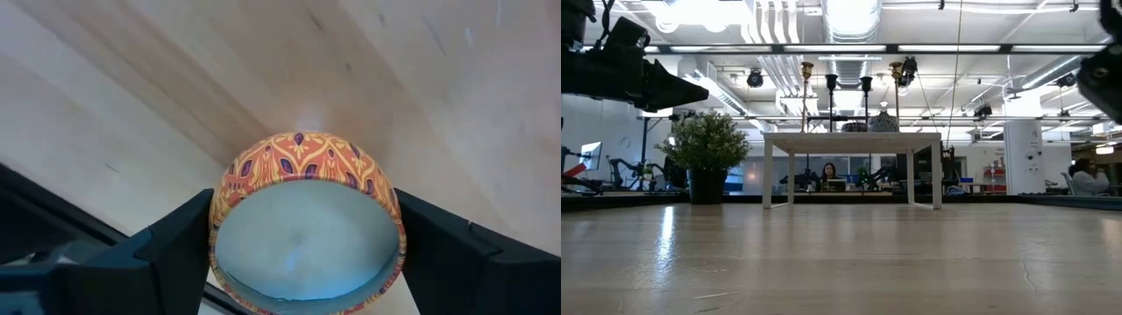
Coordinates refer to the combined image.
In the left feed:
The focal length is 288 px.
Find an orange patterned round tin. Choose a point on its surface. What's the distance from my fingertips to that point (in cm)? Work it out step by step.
Where the fingertips would meet: pixel (306, 206), depth ≈ 10.9 cm
Orange patterned round tin: pixel (306, 217), depth ≈ 9.0 cm
Forward = object depth - fingertip depth = 9.0 - 10.9 = -1.9 cm
Right of the fingertips ≈ -0.2 cm
Down from the fingertips ≈ 0.0 cm
Distance = sqrt(forward^2 + right^2 + down^2) = sqrt((-1.9)^2 + (-0.2)^2 + 0.0^2) = 1.9 cm
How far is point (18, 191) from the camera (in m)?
0.129
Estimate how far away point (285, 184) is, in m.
0.085
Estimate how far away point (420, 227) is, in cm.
8.1
